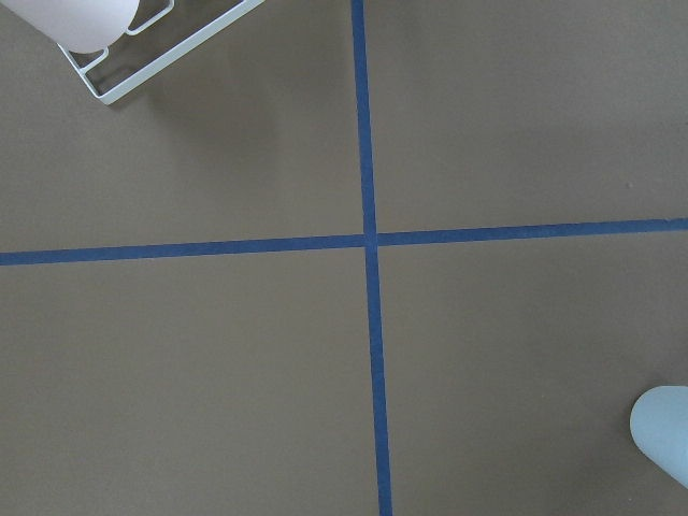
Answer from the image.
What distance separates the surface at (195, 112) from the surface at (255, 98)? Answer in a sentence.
Between the surface at (195, 112) and the surface at (255, 98), the distance is 4.9 cm.

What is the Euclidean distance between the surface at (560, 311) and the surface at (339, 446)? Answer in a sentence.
The direct distance between the surface at (560, 311) and the surface at (339, 446) works out to 20.0 cm.

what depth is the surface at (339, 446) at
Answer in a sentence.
Along the camera's viewing axis, the surface at (339, 446) is 38.2 cm out.

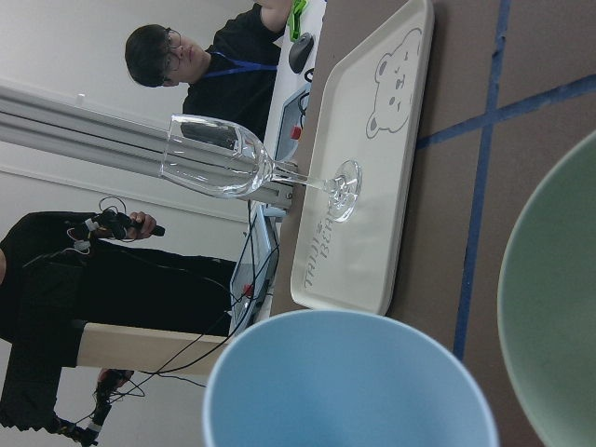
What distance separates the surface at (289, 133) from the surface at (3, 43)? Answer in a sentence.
Between the surface at (289, 133) and the surface at (3, 43), the distance is 199.9 cm.

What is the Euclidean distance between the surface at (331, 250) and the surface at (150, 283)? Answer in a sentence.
The direct distance between the surface at (331, 250) and the surface at (150, 283) works out to 111.9 cm.

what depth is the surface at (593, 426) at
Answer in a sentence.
Along the camera's viewing axis, the surface at (593, 426) is 16.0 cm out.

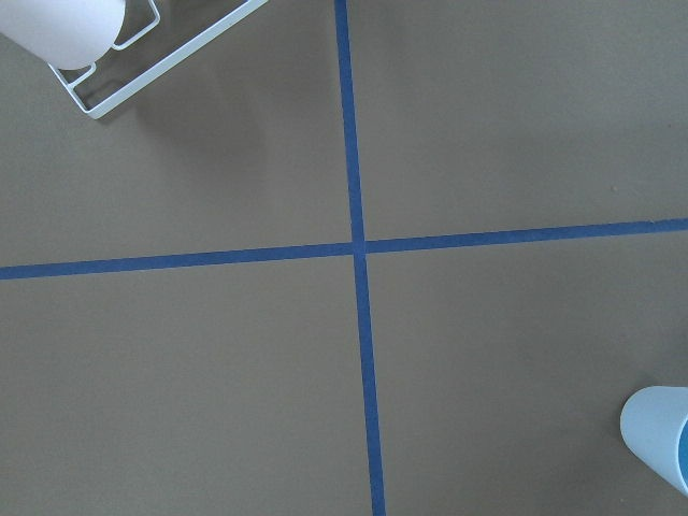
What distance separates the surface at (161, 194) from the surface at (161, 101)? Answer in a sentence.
Between the surface at (161, 194) and the surface at (161, 101), the distance is 7.6 cm.

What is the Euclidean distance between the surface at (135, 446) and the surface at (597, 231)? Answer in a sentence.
The direct distance between the surface at (135, 446) and the surface at (597, 231) works out to 39.7 cm.

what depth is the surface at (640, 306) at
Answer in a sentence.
Along the camera's viewing axis, the surface at (640, 306) is 39.1 cm out.

